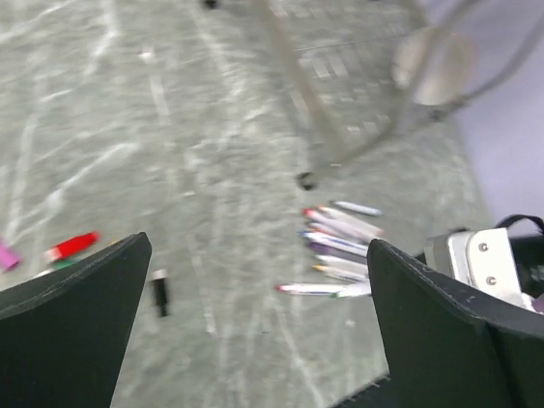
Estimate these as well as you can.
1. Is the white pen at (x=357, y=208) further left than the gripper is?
no
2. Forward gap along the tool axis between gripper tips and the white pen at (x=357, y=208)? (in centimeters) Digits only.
23.8
